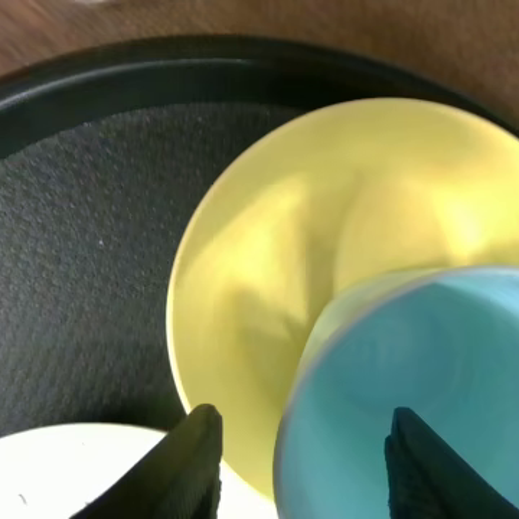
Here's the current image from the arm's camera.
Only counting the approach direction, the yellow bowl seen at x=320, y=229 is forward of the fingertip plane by 85 mm.
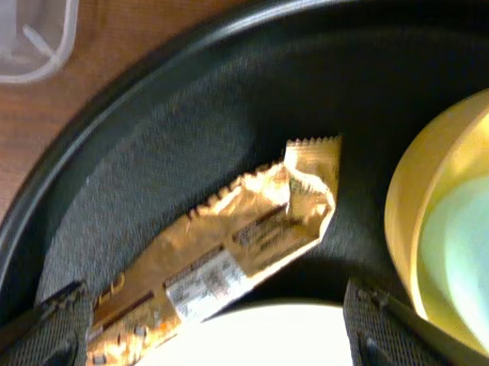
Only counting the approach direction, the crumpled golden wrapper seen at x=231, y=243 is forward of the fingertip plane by 46 mm.
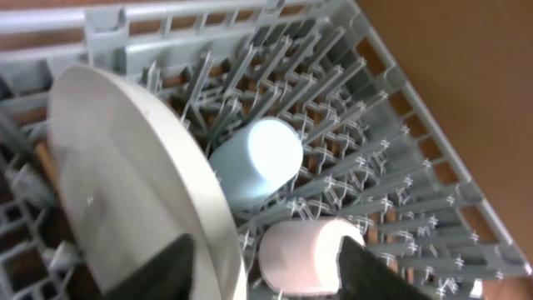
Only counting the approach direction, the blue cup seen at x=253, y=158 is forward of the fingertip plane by 125 mm.
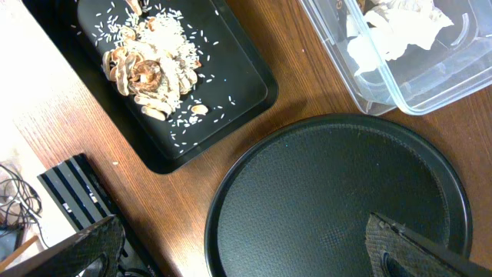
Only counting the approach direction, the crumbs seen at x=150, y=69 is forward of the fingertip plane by 242 mm.
